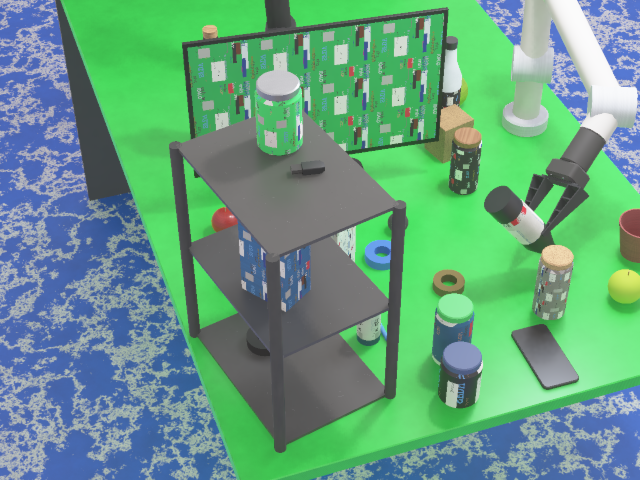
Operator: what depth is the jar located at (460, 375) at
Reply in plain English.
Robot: Roughly 2.12 m.
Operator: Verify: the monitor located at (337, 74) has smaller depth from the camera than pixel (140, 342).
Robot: yep
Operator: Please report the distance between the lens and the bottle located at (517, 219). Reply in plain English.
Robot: Depth: 2.30 m.
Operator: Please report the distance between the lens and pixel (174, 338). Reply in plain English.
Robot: The depth is 3.32 m.
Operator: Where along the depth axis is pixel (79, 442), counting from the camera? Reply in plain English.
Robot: Approximately 3.06 m.
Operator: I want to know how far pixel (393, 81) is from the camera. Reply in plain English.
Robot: Approximately 2.48 m.
